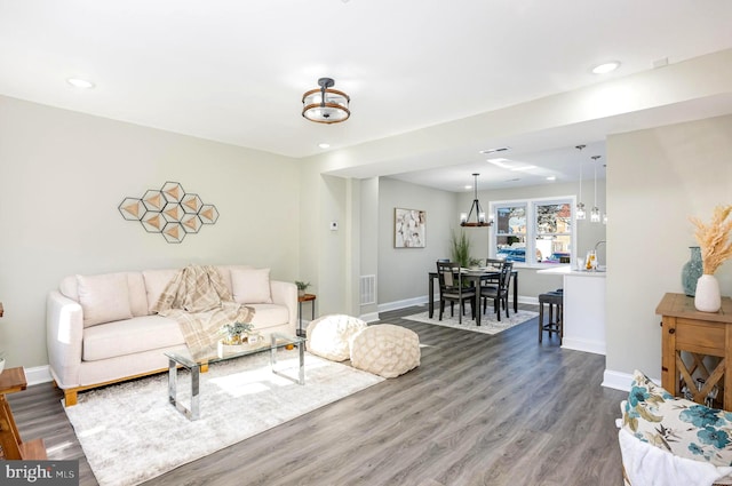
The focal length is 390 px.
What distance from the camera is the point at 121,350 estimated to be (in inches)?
127

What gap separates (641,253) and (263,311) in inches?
144

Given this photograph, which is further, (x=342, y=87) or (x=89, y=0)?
(x=342, y=87)

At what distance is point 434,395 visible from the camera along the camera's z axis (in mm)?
3227

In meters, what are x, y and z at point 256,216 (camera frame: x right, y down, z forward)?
(-1.49, -0.36, 5.29)

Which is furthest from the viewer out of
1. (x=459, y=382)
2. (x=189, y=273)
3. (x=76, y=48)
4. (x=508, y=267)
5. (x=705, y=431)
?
(x=508, y=267)

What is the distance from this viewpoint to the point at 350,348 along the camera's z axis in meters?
3.95

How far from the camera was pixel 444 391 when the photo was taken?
3299mm

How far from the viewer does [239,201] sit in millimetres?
5113

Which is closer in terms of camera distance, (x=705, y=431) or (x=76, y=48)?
(x=705, y=431)

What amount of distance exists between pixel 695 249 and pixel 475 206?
5.90 m

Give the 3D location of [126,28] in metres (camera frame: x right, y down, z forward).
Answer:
(-1.44, -1.29, 2.33)

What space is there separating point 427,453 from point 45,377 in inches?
138

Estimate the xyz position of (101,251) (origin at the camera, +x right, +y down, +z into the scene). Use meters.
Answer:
(-2.69, 0.08, 3.95)

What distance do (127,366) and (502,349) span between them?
387cm

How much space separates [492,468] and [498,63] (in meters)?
2.62

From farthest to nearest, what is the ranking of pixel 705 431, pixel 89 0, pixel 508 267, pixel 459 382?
pixel 508 267
pixel 459 382
pixel 89 0
pixel 705 431

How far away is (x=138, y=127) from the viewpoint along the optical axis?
13.8 feet

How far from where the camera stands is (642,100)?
2840mm

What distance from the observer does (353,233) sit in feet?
19.1

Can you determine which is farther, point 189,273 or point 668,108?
point 189,273

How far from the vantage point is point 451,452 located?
92.9 inches

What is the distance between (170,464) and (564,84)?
3.76 m
